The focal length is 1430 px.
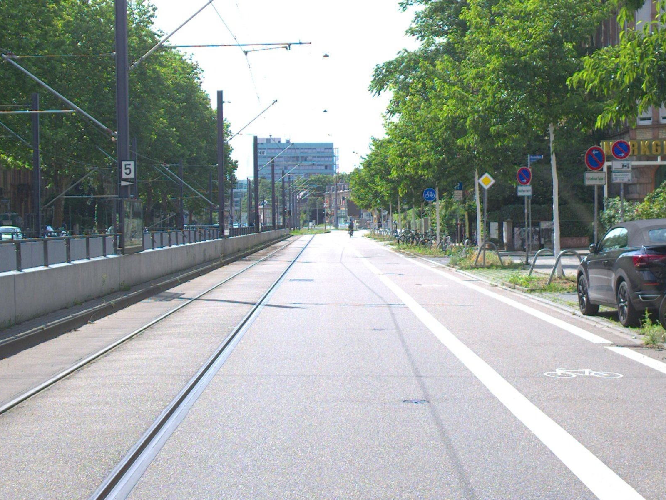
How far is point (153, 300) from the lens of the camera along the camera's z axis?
28012mm

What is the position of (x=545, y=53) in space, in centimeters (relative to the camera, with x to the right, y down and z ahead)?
(478, -438, 3205)

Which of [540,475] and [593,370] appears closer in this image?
[540,475]

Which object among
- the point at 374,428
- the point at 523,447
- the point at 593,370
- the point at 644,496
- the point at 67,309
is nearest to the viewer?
the point at 644,496

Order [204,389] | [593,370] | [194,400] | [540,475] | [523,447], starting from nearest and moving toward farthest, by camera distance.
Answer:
[540,475] → [523,447] → [194,400] → [204,389] → [593,370]

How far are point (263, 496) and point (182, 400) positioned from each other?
4.50m

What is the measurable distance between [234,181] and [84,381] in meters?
47.8

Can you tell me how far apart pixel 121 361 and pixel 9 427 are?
5019mm

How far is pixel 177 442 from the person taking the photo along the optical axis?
391 inches

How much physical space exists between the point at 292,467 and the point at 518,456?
5.05ft

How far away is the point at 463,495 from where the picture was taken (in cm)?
806

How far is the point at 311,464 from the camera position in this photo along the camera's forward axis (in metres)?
9.15

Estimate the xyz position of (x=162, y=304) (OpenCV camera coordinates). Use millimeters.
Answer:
(-3179, 1008, 26620)

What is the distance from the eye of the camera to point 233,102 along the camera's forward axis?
61372mm

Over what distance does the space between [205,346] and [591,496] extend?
10.1 m

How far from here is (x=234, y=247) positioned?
5800 cm

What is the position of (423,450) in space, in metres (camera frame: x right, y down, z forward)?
(0.62, 1.36, 9.76)

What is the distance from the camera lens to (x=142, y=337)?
19.5 meters

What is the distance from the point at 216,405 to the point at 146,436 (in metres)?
1.76

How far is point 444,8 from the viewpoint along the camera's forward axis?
73228mm

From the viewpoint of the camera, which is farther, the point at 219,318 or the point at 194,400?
the point at 219,318

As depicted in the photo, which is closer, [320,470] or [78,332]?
[320,470]

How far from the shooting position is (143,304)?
87.4 feet
